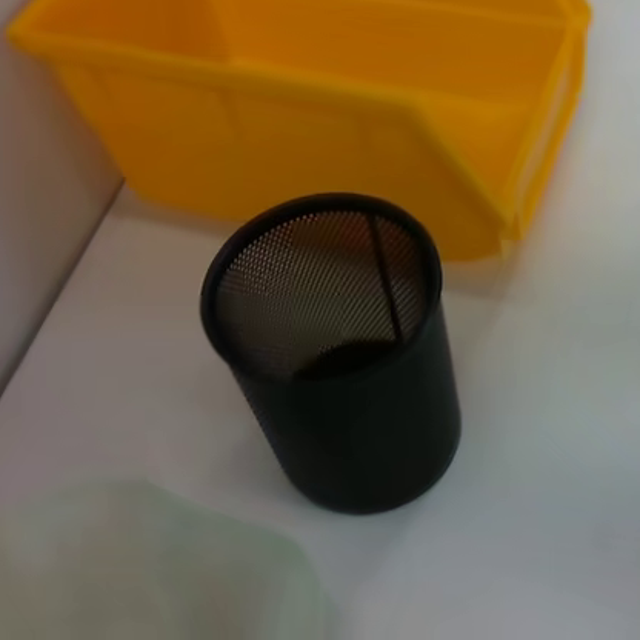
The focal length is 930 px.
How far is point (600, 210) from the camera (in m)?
0.457
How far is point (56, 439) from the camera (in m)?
0.413
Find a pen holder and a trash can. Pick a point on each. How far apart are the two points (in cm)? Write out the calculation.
Pen holder: at (340, 348), depth ≈ 40.7 cm
Trash can: at (317, 56), depth ≈ 51.7 cm
Difference in the image plane ≈ 15.4 cm
Depth difference = 51.7 - 40.7 = 11.0 cm
Total distance = sqrt(difference in the image plane^2 + depth difference^2) = sqrt(15.4^2 + 11.0^2) = 18.9 cm
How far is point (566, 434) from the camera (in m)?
0.387
